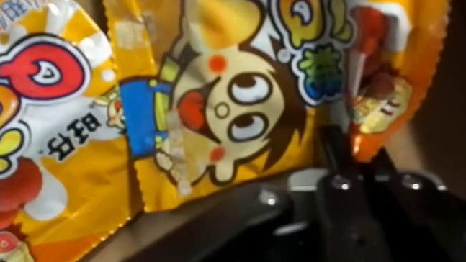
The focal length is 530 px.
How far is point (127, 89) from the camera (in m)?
0.172
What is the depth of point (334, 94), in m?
0.165
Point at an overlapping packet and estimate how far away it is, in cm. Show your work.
Pixel: (276, 1)
Endpoints: (118, 68), (447, 7)
Span in the image = √((447 - 118)² + (68 - 7)²) = 335 px
True span ≈ 10.1 cm
Distance = focal length · true span / span in the image = 530 · 10.1 / 335 = 16.0 cm
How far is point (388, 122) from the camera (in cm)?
15.2
